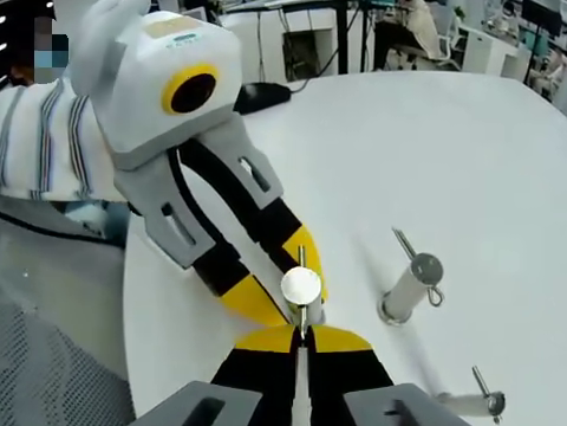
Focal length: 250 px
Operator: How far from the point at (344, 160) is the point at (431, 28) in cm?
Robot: 221.3cm
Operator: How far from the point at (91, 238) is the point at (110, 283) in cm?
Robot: 5.0cm
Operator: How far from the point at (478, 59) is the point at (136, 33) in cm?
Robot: 357.1cm
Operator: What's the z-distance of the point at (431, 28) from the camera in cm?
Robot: 139.7cm
